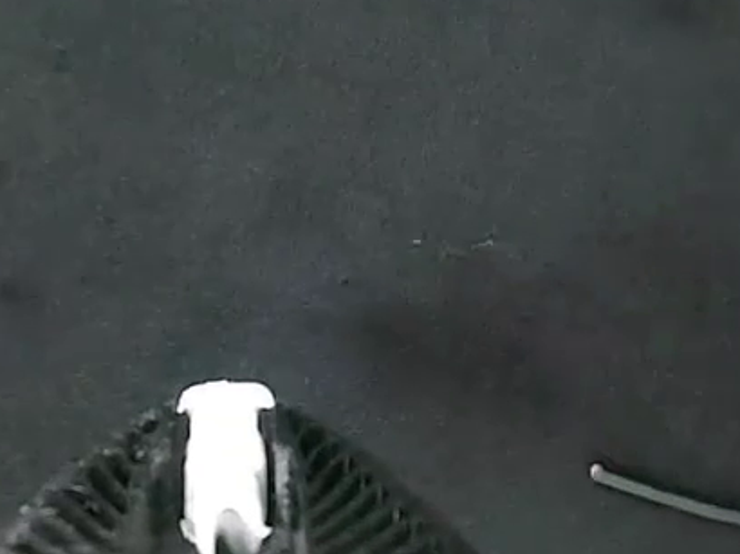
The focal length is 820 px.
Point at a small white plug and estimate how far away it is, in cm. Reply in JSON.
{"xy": [226, 452], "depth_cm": 12.2}
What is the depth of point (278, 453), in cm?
12.0
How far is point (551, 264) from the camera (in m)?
0.18
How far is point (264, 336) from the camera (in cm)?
18.0
